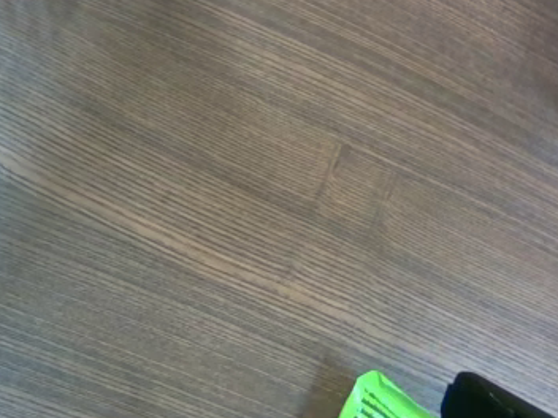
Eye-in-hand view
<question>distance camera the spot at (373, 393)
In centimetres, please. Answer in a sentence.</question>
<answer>The estimated depth of the spot at (373, 393) from the camera is 26.9 cm.</answer>
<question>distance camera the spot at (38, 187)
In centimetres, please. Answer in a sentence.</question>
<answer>The estimated depth of the spot at (38, 187) from the camera is 24.0 cm.</answer>
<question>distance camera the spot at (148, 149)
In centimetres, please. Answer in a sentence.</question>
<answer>The estimated depth of the spot at (148, 149) from the camera is 26.2 cm.</answer>
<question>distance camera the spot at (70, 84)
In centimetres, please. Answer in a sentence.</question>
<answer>The estimated depth of the spot at (70, 84) from the camera is 25.3 cm.</answer>
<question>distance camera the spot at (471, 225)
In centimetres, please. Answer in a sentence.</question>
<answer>The estimated depth of the spot at (471, 225) from the camera is 32.4 cm.</answer>
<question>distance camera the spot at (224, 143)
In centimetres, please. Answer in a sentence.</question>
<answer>The estimated depth of the spot at (224, 143) from the camera is 27.8 cm.</answer>
